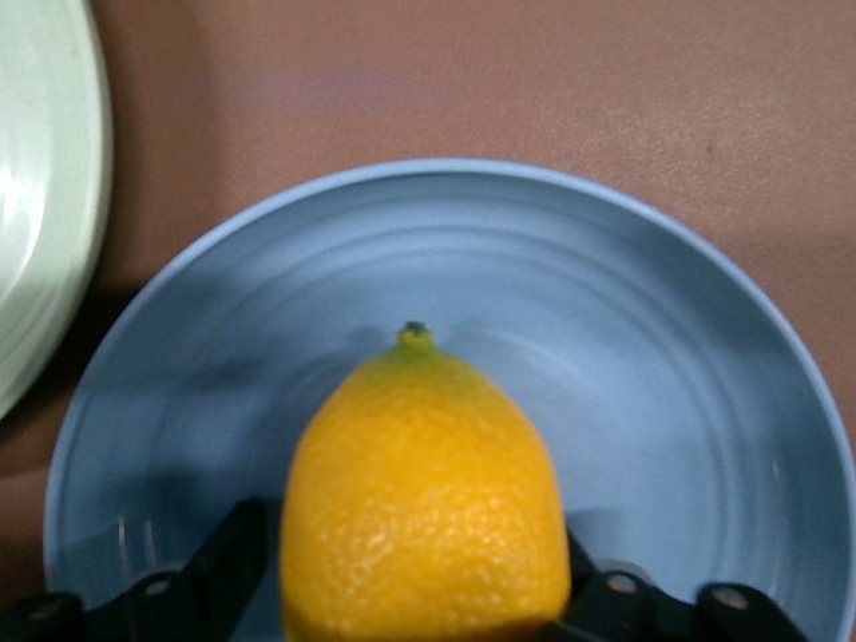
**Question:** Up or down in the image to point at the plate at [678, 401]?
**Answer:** up

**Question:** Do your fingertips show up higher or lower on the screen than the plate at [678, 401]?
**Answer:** lower

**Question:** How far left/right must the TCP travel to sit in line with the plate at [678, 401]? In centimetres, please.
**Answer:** 7.5 right

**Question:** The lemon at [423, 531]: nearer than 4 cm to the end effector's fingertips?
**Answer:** no

